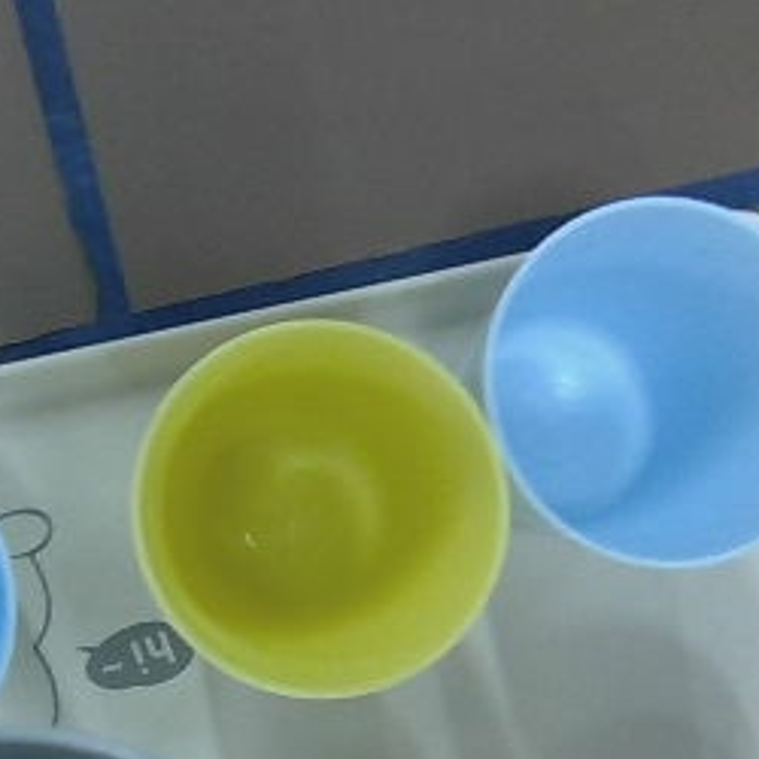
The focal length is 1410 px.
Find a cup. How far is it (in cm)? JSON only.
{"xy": [320, 478], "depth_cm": 35.4}
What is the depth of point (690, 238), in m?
0.29
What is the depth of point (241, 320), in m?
0.35
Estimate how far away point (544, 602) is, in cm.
36.5
